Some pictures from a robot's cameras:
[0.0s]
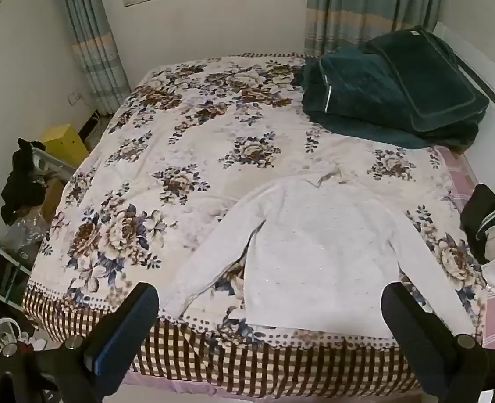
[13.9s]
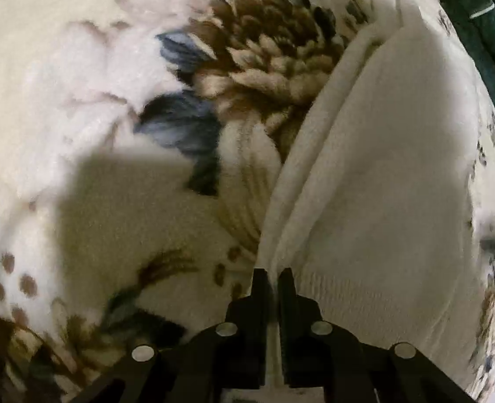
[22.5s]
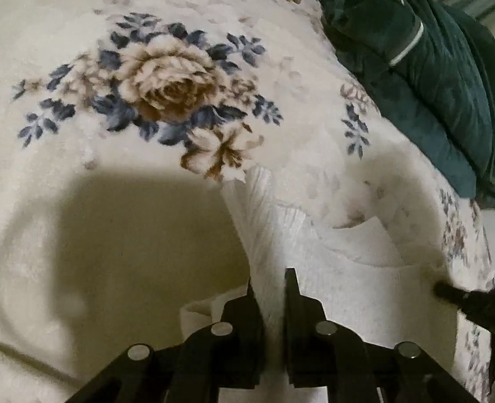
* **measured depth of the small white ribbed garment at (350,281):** 196 millimetres
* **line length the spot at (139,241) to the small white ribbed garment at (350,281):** 160 millimetres
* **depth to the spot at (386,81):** 394 millimetres
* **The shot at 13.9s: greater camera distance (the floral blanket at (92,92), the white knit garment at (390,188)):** The white knit garment
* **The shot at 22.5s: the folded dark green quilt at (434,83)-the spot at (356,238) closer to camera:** The spot at (356,238)
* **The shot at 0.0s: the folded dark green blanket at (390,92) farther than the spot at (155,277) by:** 226 millimetres
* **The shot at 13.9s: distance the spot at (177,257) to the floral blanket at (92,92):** 109 millimetres
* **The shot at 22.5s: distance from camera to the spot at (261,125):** 264 millimetres
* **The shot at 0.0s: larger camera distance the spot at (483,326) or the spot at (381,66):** The spot at (381,66)
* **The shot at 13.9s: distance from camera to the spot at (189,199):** 152 millimetres
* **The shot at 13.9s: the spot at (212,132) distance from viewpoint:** 161 millimetres
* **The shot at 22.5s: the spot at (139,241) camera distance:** 169 millimetres
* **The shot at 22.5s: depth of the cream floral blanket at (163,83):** 220 millimetres
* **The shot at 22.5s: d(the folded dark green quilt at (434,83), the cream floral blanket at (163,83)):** 471 millimetres
